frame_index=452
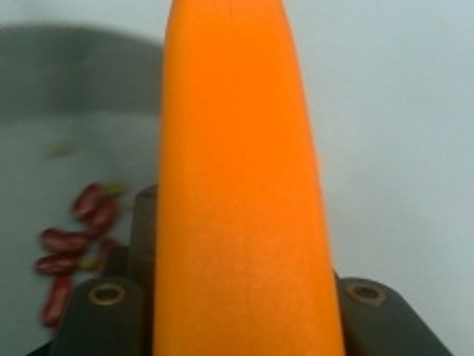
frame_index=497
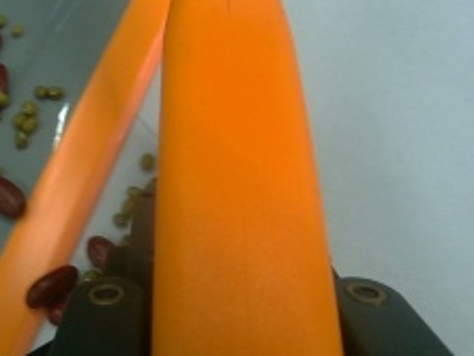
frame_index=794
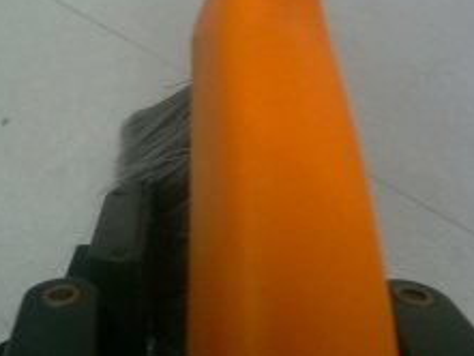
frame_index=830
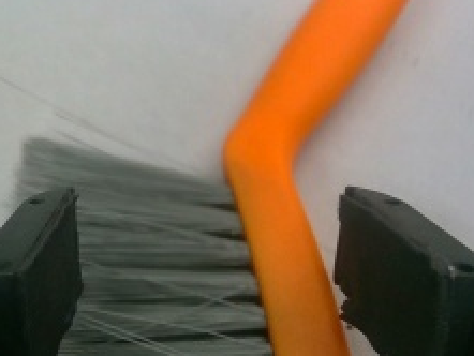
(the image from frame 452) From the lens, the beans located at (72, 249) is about 0.160 m away.
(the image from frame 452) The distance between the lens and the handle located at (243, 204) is 0.073 m.
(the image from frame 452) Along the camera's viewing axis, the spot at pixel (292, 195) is 0.075 m out.
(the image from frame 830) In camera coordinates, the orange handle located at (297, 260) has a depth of 0.106 m.
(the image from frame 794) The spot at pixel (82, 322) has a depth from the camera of 0.063 m.
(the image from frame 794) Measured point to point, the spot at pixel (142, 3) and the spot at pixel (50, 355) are 0.136 m apart.
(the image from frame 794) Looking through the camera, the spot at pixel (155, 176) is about 0.119 m away.
